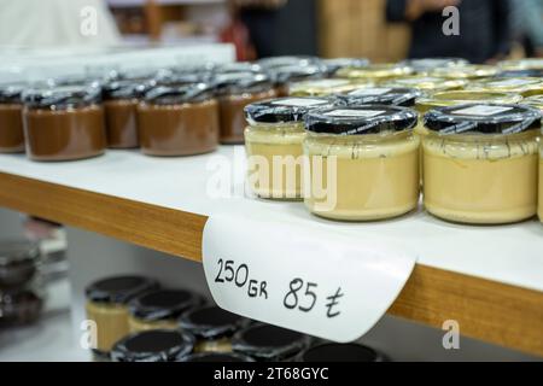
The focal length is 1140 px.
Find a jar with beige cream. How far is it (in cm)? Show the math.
Location: (278, 145)
Endpoints: (268, 197), (286, 98)
Span in the image = √((286 - 268)² + (197 - 98)²) = 101 px
Real span ≈ 7.4 cm
Distance = focal length · real span / span in the image = 1140 · 7.4 / 101 = 83.5 cm
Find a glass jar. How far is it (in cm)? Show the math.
Location: (362, 162)
Endpoints: (346, 220), (377, 105)
Span in the image = √((377 - 346)² + (220 - 105)²) = 119 px
Real span ≈ 8.0 cm
Distance = focal length · real span / span in the image = 1140 · 8.0 / 119 = 76.6 cm
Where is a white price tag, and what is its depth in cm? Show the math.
Location: (302, 276)
Endpoints: (203, 259), (398, 293)
Span in the image = √((398 - 203)² + (293 - 259)²) = 198 px
Real span ≈ 12.7 cm
Distance = focal length · real span / span in the image = 1140 · 12.7 / 198 = 73.1 cm
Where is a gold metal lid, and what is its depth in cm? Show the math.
Location: (465, 99)
Endpoints: (416, 101), (521, 97)
Span in the image = √((521 - 416)² + (101 - 97)²) = 105 px
Real span ≈ 7.7 cm
Distance = focal length · real span / span in the image = 1140 · 7.7 / 105 = 83.6 cm
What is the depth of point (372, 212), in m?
0.769
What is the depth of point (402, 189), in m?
0.772
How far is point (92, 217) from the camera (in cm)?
90.6
